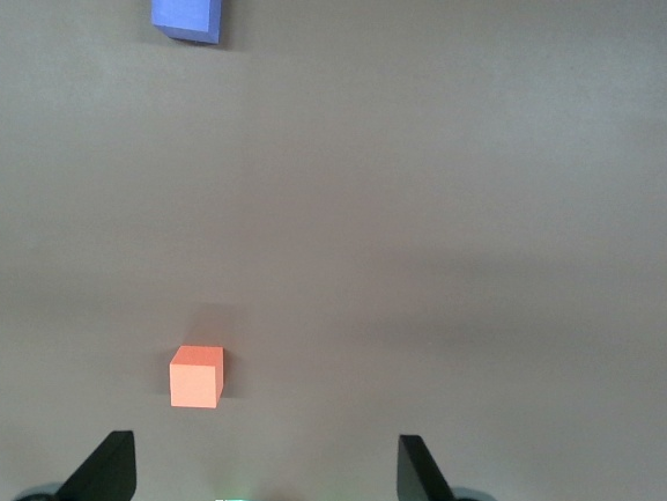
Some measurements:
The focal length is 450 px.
Prompt: the depth at the orange block located at (194, 376), in inches?
Response: About 23.1 in

Prompt: Determine whether the orange block located at (194, 376) is narrower than 1 in.
Response: No

Prompt: In this picture, how far from the camera is the purple block located at (186, 17), in inches?
Response: About 18.1 in

